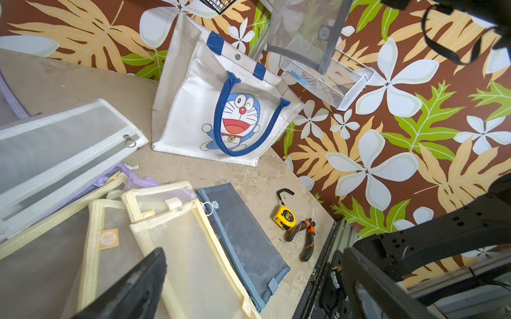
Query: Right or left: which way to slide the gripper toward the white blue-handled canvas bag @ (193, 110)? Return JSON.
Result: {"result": "left"}
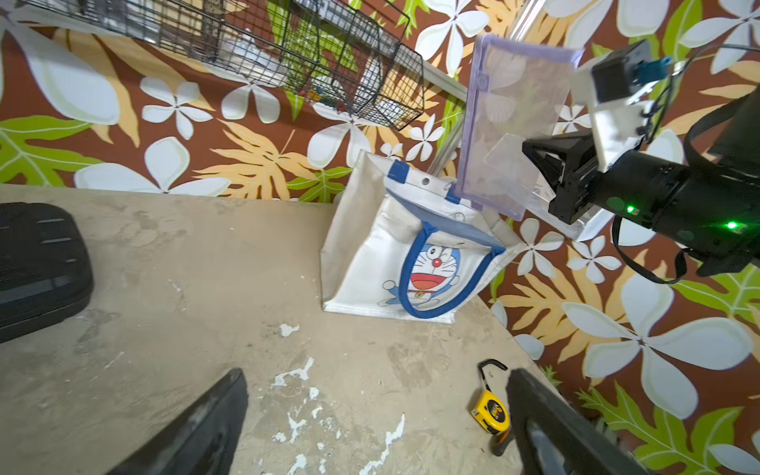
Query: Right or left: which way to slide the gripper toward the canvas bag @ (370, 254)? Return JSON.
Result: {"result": "left"}
